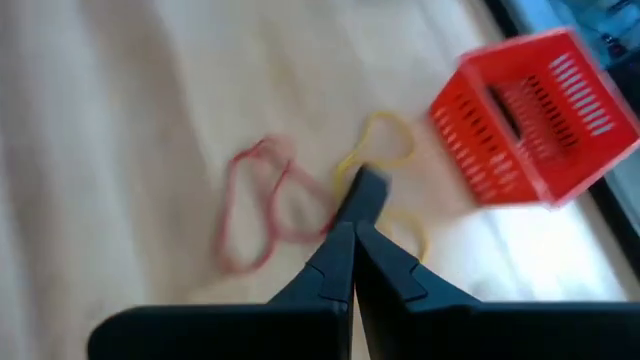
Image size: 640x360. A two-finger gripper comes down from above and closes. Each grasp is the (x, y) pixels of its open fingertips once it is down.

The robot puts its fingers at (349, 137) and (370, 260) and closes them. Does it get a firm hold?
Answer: Yes

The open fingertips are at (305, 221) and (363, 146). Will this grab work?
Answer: No

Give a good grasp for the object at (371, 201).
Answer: [[330, 182], [388, 216]]

